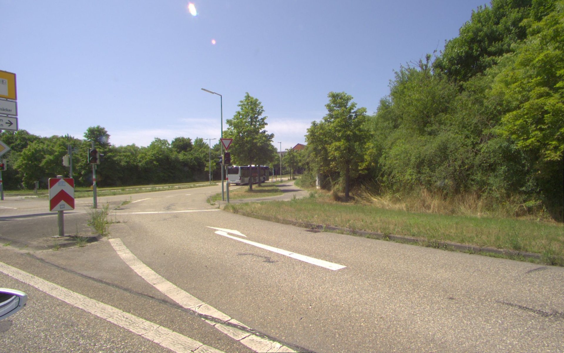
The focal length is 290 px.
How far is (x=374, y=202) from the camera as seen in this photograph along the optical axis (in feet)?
51.1

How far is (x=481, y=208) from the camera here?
38.5ft

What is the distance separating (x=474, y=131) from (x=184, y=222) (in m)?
13.9

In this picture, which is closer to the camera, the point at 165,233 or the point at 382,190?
the point at 165,233

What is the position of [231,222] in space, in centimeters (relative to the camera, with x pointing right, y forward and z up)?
(-187, 1049, -140)

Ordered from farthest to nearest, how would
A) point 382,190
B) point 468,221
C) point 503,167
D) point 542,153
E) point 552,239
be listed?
1. point 382,190
2. point 503,167
3. point 542,153
4. point 468,221
5. point 552,239

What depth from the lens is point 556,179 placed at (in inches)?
417

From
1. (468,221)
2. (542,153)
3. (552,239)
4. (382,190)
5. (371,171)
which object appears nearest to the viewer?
(552,239)

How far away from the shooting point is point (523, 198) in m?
10.9

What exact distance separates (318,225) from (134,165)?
190ft

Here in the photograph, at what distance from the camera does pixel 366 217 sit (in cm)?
979

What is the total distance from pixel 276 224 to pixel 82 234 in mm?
5623

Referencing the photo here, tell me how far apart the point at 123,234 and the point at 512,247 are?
9.14 meters

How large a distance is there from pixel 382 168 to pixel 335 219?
7.81 meters

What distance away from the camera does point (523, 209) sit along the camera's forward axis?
10.8 meters

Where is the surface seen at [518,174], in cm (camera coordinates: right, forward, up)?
(921, 1127, 28)

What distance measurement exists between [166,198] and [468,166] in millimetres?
20732

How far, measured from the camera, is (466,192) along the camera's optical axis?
1276 cm

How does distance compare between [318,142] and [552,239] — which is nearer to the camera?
[552,239]

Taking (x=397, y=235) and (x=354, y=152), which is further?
(x=354, y=152)

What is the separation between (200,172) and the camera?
246 ft

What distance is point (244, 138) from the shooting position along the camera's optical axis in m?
28.8

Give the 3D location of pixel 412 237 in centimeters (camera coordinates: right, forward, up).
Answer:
(314, 698, -130)
